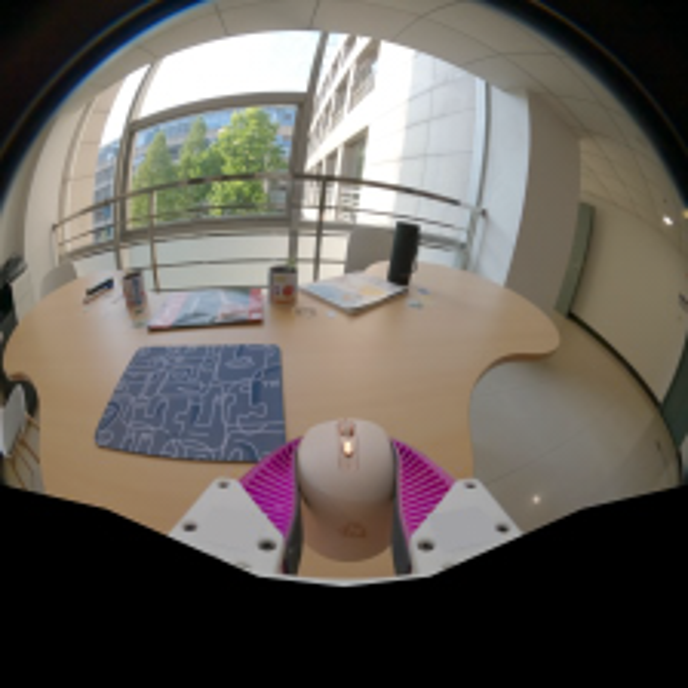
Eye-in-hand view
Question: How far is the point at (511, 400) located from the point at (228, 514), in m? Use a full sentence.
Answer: The vector from the point at (511, 400) to the point at (228, 514) has a length of 2.02 m.

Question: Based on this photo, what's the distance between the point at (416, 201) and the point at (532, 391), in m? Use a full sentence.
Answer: The point at (532, 391) lies at a distance from the point at (416, 201) of about 1.87 m.

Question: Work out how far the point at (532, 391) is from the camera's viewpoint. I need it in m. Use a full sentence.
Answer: The point at (532, 391) appears at a camera distance of 1.74 m.

